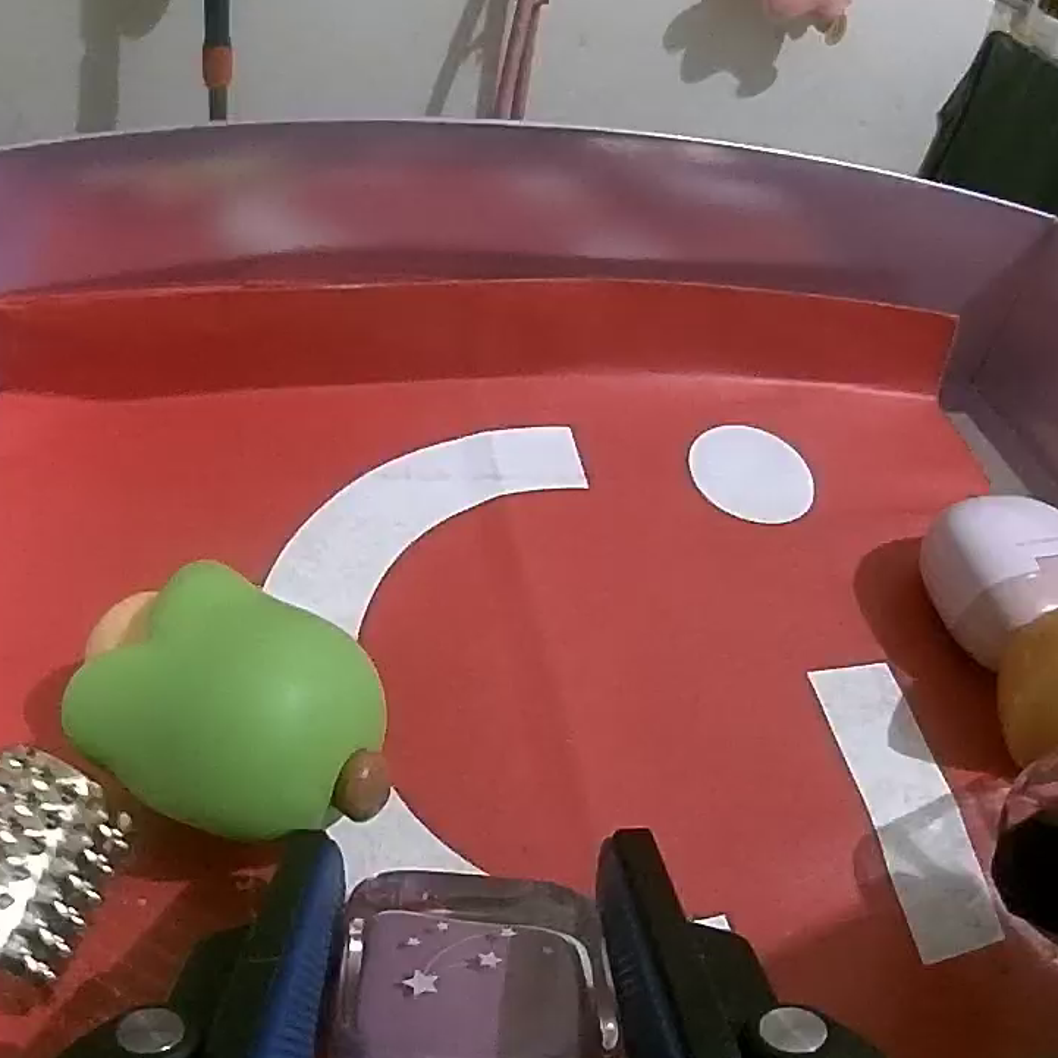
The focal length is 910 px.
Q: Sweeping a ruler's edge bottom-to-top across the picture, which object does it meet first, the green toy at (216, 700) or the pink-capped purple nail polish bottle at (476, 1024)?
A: The pink-capped purple nail polish bottle
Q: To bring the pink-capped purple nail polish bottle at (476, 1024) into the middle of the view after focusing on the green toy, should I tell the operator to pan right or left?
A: Right
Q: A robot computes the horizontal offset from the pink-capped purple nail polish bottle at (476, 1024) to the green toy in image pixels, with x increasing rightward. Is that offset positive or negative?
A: Negative
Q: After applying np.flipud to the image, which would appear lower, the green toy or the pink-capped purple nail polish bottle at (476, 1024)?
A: The green toy
